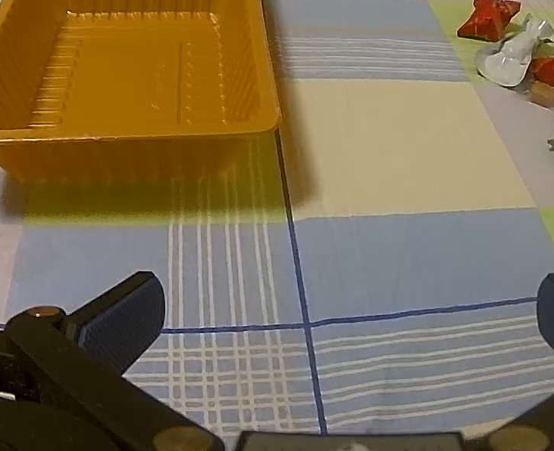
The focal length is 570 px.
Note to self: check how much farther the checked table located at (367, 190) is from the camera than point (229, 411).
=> Approximately 4 inches.
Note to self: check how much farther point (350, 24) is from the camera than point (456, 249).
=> Looks like 6 inches.
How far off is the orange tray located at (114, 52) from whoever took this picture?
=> Around 19 inches.
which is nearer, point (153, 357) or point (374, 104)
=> It's point (153, 357).
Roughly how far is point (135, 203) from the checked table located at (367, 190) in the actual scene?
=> 6 inches or so.
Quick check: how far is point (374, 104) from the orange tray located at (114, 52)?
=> That's roughly 9 inches.
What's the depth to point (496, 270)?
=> Its depth is about 14 inches.
